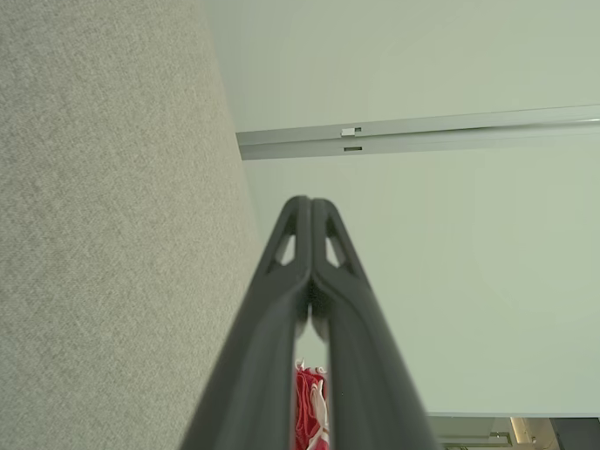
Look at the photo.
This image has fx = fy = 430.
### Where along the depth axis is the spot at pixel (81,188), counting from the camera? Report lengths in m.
Around 0.185m.

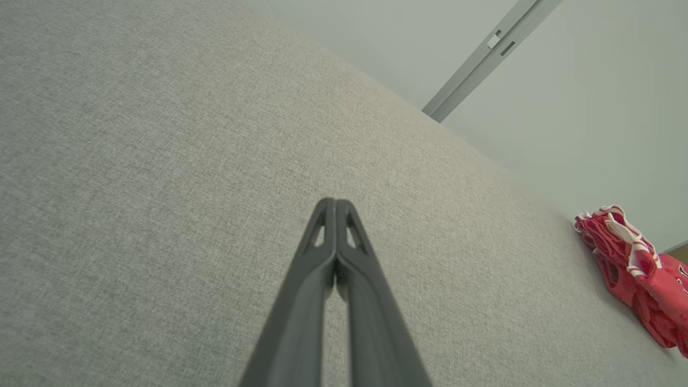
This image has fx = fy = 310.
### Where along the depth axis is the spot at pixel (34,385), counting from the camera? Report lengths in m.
Around 0.095m.

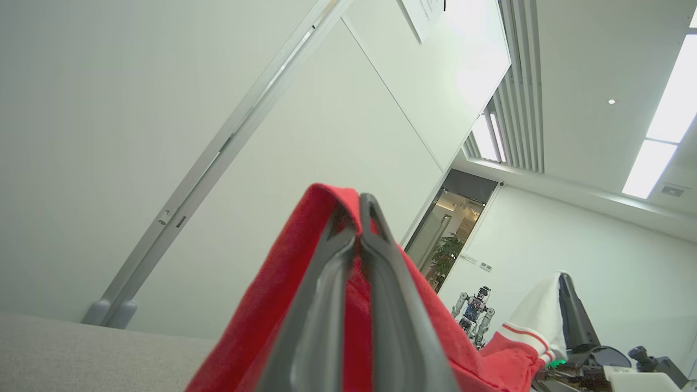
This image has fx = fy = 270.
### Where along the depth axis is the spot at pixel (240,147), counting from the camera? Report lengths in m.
Around 0.700m.

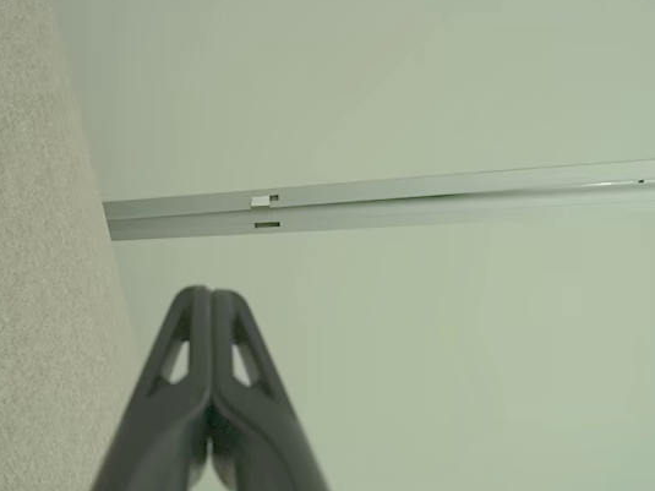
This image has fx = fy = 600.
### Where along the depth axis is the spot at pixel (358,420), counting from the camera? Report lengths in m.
Around 0.958m.

